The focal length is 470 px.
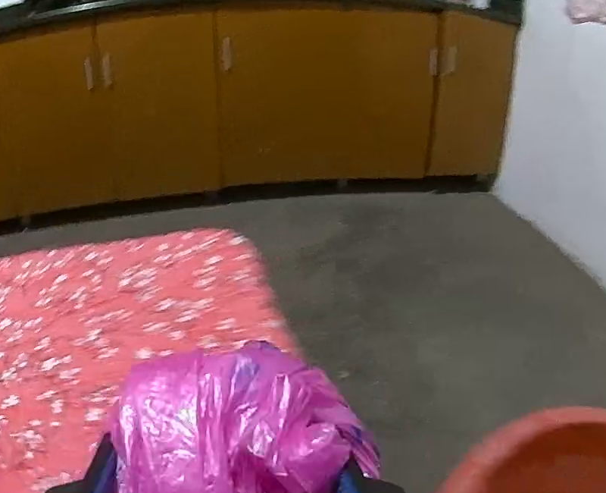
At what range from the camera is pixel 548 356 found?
1061 millimetres

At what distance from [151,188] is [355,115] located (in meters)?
0.77

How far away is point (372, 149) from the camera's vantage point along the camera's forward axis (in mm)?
1715

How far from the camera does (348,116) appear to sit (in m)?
1.63

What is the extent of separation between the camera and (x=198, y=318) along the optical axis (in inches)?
12.61

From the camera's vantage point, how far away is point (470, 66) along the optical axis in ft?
5.34

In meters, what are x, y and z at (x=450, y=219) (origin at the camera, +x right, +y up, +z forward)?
(0.551, 0.114, 1.686)

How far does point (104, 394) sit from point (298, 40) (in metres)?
1.43

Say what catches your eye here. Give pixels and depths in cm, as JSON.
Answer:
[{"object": "bunched pink plastic bag", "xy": [220, 397], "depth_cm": 9.6}]

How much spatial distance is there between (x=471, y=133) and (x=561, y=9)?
0.66 metres

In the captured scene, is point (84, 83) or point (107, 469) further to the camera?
point (84, 83)

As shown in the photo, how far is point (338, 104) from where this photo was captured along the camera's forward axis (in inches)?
62.83

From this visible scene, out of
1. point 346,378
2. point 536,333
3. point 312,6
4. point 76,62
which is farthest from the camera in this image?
point 312,6

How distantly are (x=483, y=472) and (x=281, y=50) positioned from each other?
1.46m

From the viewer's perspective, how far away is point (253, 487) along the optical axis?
87mm

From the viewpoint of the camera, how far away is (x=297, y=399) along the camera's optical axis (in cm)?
10.0

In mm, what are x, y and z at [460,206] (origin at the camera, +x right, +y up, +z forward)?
(628, 175, 1791)

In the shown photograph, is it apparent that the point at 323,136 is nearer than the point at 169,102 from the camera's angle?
No
